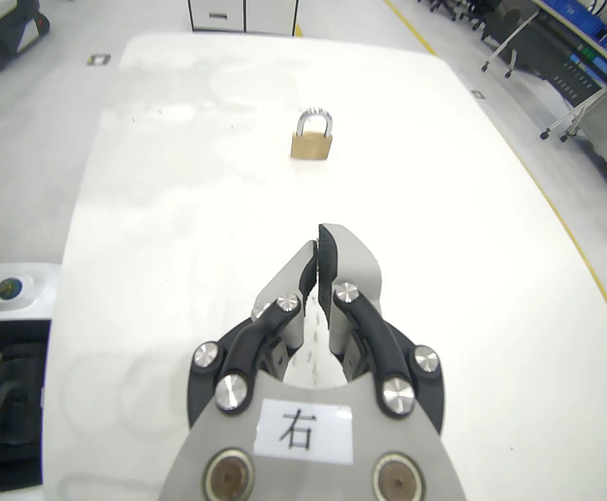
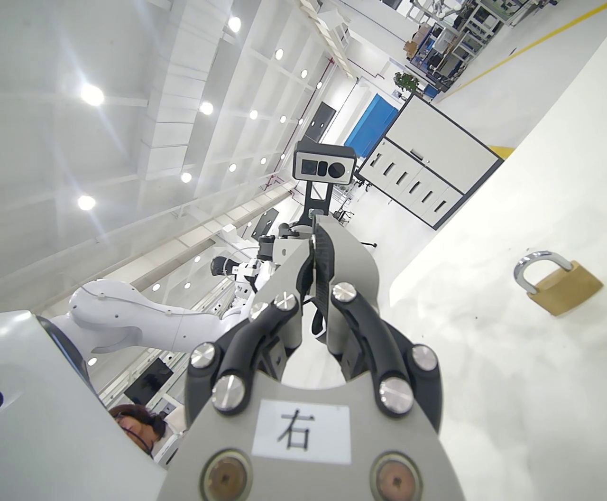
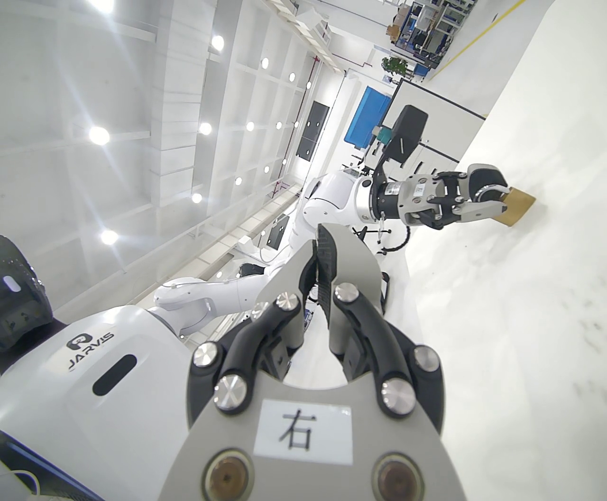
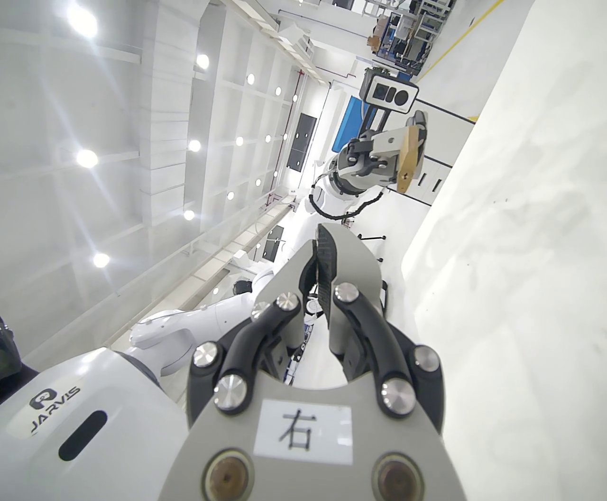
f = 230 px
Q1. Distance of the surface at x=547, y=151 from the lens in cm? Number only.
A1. 24.3

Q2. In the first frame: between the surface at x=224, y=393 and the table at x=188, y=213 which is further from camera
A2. table at x=188, y=213

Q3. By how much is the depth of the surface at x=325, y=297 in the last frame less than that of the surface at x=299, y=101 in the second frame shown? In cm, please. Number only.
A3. 557.3

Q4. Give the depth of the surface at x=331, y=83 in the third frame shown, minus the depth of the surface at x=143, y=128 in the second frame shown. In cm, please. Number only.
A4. 246.6

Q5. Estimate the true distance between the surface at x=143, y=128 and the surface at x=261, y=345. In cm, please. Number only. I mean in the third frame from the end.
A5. 425.1

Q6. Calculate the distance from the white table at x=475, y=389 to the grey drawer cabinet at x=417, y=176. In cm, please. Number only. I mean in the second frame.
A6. 164.3

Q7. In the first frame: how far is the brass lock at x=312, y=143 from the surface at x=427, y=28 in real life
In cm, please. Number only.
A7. 374.5

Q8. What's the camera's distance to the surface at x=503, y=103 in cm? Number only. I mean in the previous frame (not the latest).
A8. 41.5

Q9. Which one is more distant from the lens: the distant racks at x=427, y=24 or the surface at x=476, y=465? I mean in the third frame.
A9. distant racks at x=427, y=24

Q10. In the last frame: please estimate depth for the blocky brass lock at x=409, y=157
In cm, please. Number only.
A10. 18.9

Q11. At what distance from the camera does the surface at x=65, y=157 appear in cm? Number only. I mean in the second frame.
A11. 256.3

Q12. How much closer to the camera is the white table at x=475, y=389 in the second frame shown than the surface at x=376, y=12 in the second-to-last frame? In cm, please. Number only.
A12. 402.5

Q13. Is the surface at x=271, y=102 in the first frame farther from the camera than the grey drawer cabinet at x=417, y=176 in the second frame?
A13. nope

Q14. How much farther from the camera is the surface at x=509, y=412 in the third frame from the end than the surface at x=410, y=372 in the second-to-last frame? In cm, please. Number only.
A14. 9.9

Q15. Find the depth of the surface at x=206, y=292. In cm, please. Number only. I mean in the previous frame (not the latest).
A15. 52.9

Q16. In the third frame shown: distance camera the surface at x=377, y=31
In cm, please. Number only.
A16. 434.5

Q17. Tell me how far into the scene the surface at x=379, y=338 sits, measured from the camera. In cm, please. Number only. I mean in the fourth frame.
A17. 7.0

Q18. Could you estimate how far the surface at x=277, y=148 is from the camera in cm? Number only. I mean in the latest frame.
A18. 605.0

